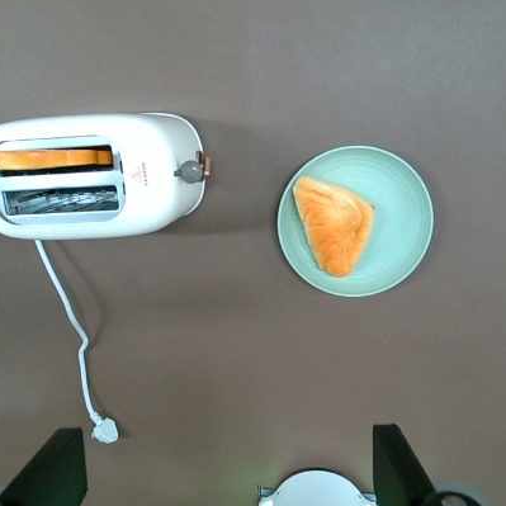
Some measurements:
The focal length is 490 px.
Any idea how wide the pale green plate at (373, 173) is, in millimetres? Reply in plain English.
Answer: The width of the pale green plate at (373, 173) is 200 millimetres.
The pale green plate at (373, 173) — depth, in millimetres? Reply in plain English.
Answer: Measured from the camera, the pale green plate at (373, 173) is 631 millimetres away.
